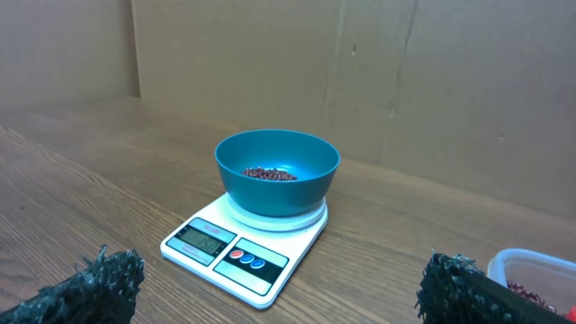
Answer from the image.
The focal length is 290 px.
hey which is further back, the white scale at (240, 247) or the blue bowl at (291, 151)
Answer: The blue bowl.
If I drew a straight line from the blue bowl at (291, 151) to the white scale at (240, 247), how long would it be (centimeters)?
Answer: 18.6 cm.
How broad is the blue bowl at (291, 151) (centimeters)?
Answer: 13.6 cm.
